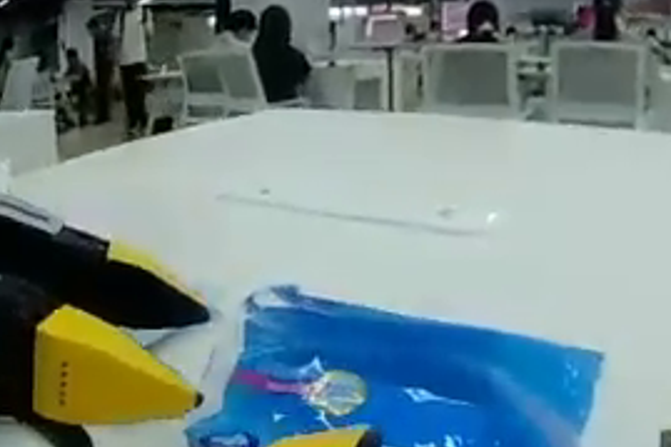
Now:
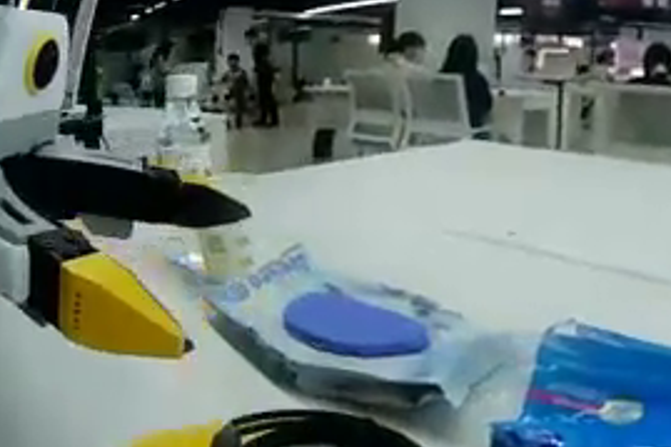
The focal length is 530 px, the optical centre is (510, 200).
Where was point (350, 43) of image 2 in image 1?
[189, 27]
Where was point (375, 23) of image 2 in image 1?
[211, 4]
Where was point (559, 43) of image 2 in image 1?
[389, 10]
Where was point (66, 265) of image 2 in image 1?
moved
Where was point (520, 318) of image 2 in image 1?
[239, 277]
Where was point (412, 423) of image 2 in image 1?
hidden
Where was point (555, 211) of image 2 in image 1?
[327, 167]
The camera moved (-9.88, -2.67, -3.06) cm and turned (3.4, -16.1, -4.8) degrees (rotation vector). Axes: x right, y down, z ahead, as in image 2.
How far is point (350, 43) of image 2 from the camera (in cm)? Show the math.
In image 1: (189, 27)
Lens distortion: too large to triangulate
Depth ~ 518.1 cm
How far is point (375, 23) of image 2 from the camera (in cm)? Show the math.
In image 1: (211, 4)
Lens distortion: too large to triangulate
Depth ~ 522.7 cm
